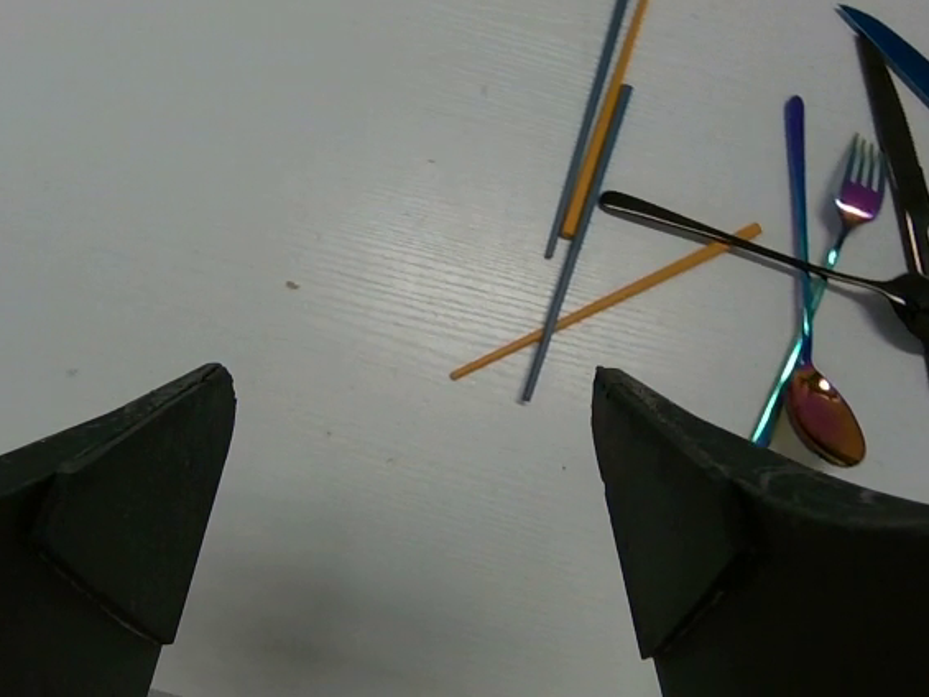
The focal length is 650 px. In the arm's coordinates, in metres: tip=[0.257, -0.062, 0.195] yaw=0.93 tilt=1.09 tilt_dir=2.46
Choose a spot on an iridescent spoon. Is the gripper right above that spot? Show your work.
Iridescent spoon: pixel (824, 421)
Where the gripper would land: (396, 416)
Gap right in the image ≈ 0.208 m
Gap up in the image ≈ -0.003 m
Image right, in the arm's axes = (cos(yaw), sin(yaw)) = (cos(0.93), sin(0.93)) = (0.598, 0.802)
Image up, in the arm's axes = (-sin(yaw), cos(yaw)) = (-0.802, 0.598)
Move = gap right · image right + gap up · image up = 0.208 · (0.598, 0.802) + (-0.003) · (-0.802, 0.598) = (0.127, 0.165) m
Goal = tip + move = (0.257, -0.062) + (0.127, 0.165) = (0.384, 0.103) m
Distance to move = √(0.127² + 0.165²) = 0.208 m
Lined up (within 0.02 m)? 0.208 ≥ 0.02, so no
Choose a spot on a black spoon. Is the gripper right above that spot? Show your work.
Black spoon: pixel (926, 306)
Where the gripper would land: (396, 416)
Gap right in the image ≈ 0.278 m
Gap up in the image ≈ 0.057 m
Image right, in the arm's axes = (cos(yaw), sin(yaw)) = (cos(0.93), sin(0.93)) = (0.598, 0.802)
Image up, in the arm's axes = (-sin(yaw), cos(yaw)) = (-0.802, 0.598)
Move = gap right · image right + gap up · image up = 0.278 · (0.598, 0.802) + 0.057 · (-0.802, 0.598) = (0.121, 0.257) m
Goal = tip + move = (0.257, -0.062) + (0.121, 0.257) = (0.378, 0.195) m
Distance to move = √(0.121² + 0.257²) = 0.284 m
Lined up (within 0.02 m)? 0.284 ≥ 0.02, so no
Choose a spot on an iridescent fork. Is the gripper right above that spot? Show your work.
Iridescent fork: pixel (860, 196)
Where the gripper would land: (396, 416)
Gap right in the image ≈ 0.248 m
Gap up in the image ≈ 0.116 m
Image right, in the arm's axes = (cos(yaw), sin(yaw)) = (cos(0.93), sin(0.93)) = (0.598, 0.802)
Image up, in the arm's axes = (-sin(yaw), cos(yaw)) = (-0.802, 0.598)
Move = gap right · image right + gap up · image up = 0.248 · (0.598, 0.802) + 0.116 · (-0.802, 0.598) = (0.055, 0.268) m
Goal = tip + move = (0.257, -0.062) + (0.055, 0.268) = (0.312, 0.206) m
Distance to move = √(0.055² + 0.268²) = 0.274 m
Lined up (within 0.02 m)? 0.274 ≥ 0.02, so no
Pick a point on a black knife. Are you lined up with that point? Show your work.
Black knife: pixel (915, 211)
Where the gripper would land: (396, 416)
Gap right in the image ≈ 0.289 m
Gap up in the image ≈ 0.113 m
Image right, in the arm's axes = (cos(yaw), sin(yaw)) = (cos(0.93), sin(0.93)) = (0.598, 0.802)
Image up, in the arm's axes = (-sin(yaw), cos(yaw)) = (-0.802, 0.598)
Move = gap right · image right + gap up · image up = 0.289 · (0.598, 0.802) + 0.113 · (-0.802, 0.598) = (0.082, 0.299) m
Goal = tip + move = (0.257, -0.062) + (0.082, 0.299) = (0.339, 0.237) m
Distance to move = √(0.082² + 0.299²) = 0.310 m
Lined up (within 0.02 m)? 0.310 ≥ 0.02, so no
